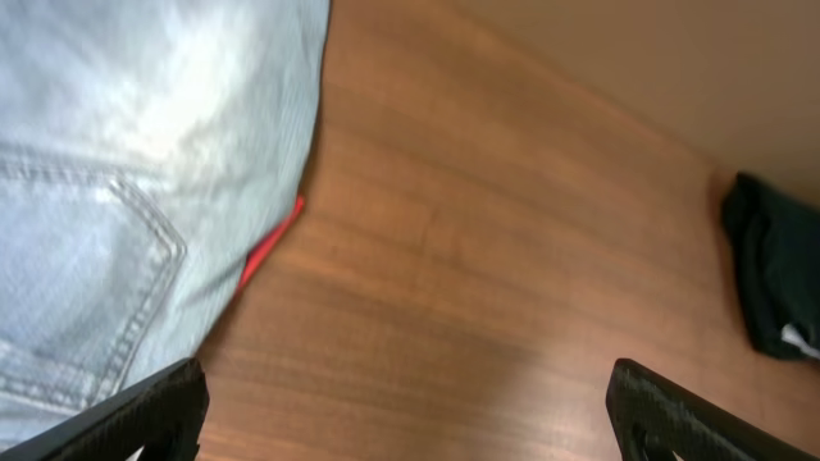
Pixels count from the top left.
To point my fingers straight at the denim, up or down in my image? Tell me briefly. Up, in its own frame.
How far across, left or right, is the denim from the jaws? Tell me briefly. My estimate is 17.8 cm left.
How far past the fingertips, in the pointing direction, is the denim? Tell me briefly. 23.8 cm ahead.
